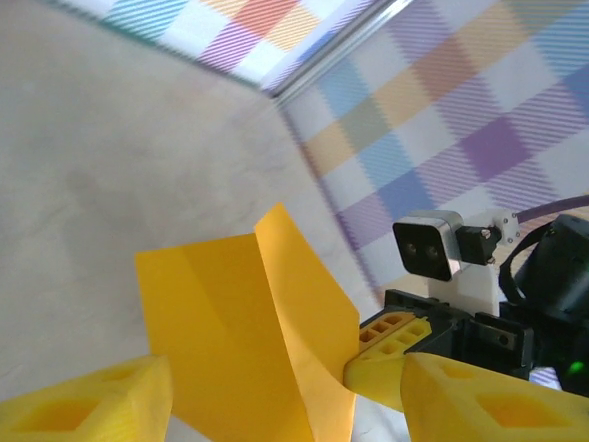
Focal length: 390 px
depth at the paper at (249, 326) (cm)	20.1
depth at pixel (510, 352) (cm)	23.2
depth at pixel (542, 179) (cm)	66.5
depth at pixel (38, 141) (cm)	33.3
depth at pixel (406, 400) (cm)	9.2
depth at pixel (169, 266) (cm)	21.3
which farther pixel (118, 429) or pixel (282, 429)	pixel (282, 429)
